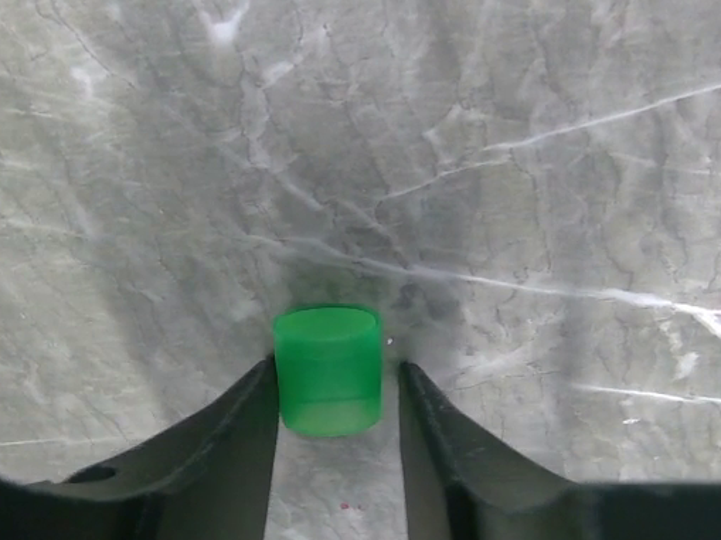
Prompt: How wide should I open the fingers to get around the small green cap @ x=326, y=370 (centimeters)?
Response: 2.6 centimeters

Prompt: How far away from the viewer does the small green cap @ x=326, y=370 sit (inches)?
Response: The camera is 5.3 inches from the small green cap @ x=326, y=370.

